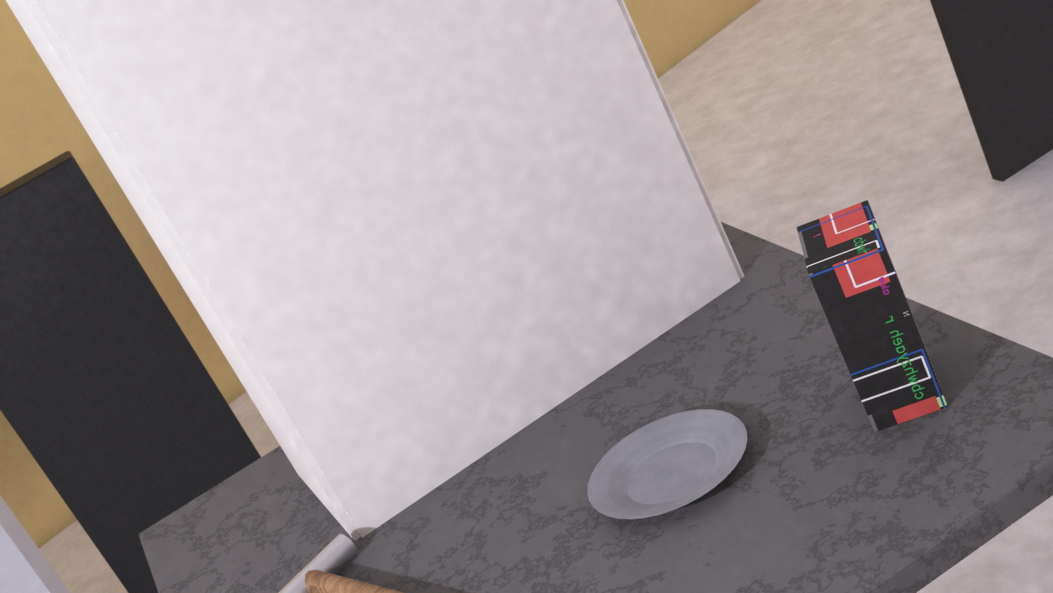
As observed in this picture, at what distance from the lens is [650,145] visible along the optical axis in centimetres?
157.6

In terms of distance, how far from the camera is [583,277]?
1.577 metres

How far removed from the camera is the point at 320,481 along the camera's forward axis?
4.952 feet

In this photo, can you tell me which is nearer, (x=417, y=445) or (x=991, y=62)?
(x=417, y=445)

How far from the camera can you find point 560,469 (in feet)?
4.862

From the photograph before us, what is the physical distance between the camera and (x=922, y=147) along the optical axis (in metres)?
3.525

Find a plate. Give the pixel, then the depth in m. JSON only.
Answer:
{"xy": [667, 463], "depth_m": 1.398}

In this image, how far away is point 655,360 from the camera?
1.587 m

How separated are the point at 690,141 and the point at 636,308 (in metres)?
2.649

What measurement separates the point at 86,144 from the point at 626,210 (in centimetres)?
249.4

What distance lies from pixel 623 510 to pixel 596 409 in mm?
221

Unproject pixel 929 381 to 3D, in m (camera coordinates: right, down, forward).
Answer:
(0.341, 0.072, 1.278)

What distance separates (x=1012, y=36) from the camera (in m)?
3.122

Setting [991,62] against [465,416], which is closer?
[465,416]

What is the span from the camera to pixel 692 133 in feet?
13.946

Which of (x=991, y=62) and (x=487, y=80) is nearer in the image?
(x=487, y=80)

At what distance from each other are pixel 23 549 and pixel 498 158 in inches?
62.79

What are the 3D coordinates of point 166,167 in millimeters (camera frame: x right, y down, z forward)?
(-329, -118, 1376)
